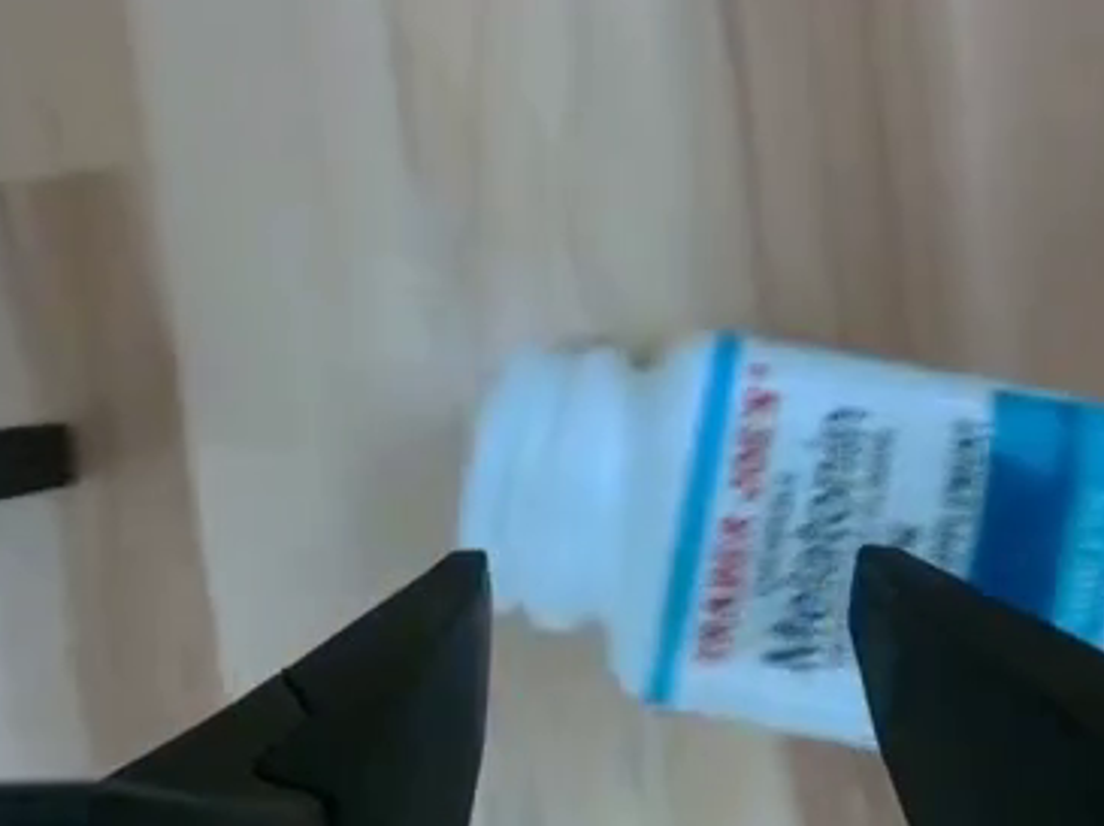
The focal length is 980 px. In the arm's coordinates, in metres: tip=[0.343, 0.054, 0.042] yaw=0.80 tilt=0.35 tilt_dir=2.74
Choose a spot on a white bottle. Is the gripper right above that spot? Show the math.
White bottle: pixel (688, 479)
Where the gripper would land: (679, 565)
Offset right in the image: about 0.002 m
Offset up in the image: about 0.011 m
Image right, in the arm's axes = (cos(yaw), sin(yaw)) = (cos(0.80), sin(0.80)) = (0.697, 0.717)
Image up, in the arm's axes = (-sin(yaw), cos(yaw)) = (-0.717, 0.697)
Move = offset right * image right + offset up * image up = 0.002 * (0.697, 0.717) + 0.011 * (-0.717, 0.697) = (-0.006, 0.009) m
New position = tip + move = (0.343, 0.054) + (-0.006, 0.009) = (0.337, 0.063) m
Length of the move = sqrt((-0.006)^2 + 0.009^2) = 0.011 m
Lined up (within 0.02 m)? 0.011 < 0.02, so yes
